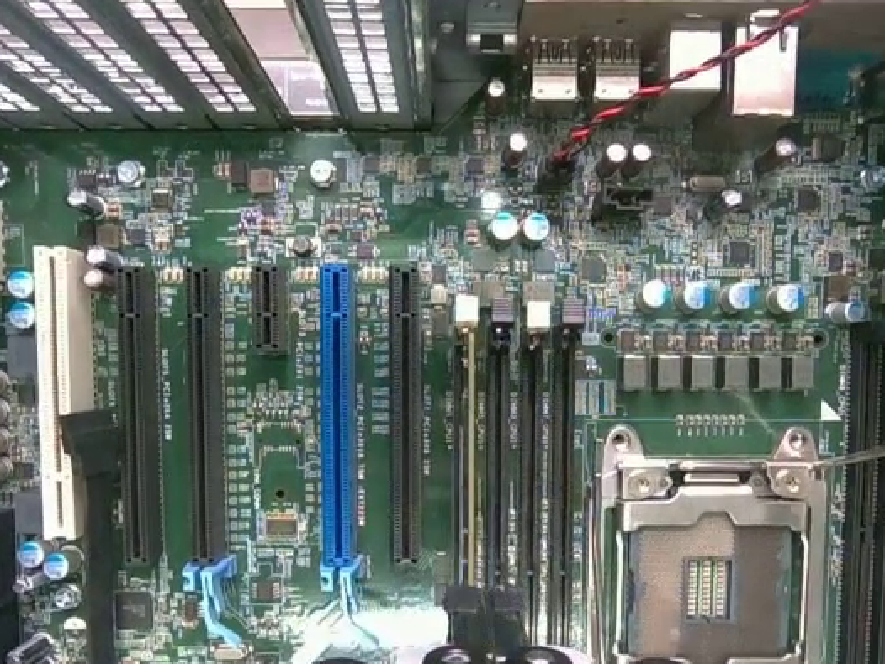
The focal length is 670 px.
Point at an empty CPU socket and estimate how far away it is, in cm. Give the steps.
Position in the image: (707, 584)
Edges: (619, 555), (823, 559)
Apparent span = sqrt((823 - 619)**2 + (559 - 555)**2) = 204 px
Real span ~ 6.6 cm
Distance = focal length * real span / apparent span = 670 * 6.6 / 204 = 21.7 cm
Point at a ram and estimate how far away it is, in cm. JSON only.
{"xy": [471, 451], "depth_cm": 20.7}
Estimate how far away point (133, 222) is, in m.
0.204
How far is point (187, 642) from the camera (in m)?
0.212
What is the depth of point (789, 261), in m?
0.207
